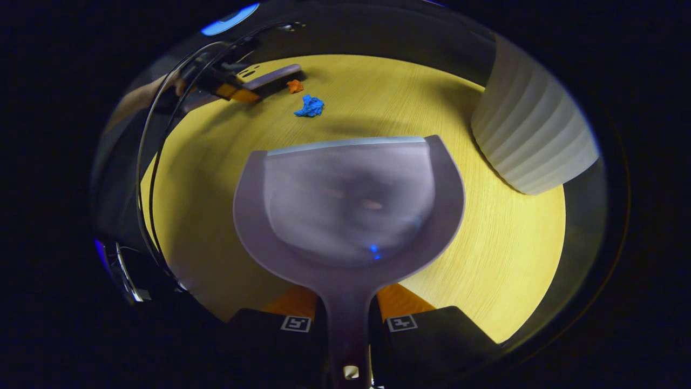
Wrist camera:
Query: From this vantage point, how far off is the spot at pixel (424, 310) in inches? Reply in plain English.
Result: Close to 2.8 in.
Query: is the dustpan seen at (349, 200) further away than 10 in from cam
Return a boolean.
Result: False
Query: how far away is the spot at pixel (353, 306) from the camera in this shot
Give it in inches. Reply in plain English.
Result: Somewhere near 3.6 in.
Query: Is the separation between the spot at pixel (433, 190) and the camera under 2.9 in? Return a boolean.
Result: False
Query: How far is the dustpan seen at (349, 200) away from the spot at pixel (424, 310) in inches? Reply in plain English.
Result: About 4.8 in.
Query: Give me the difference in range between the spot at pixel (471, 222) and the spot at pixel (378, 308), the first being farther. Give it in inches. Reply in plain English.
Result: Roughly 2.7 in.
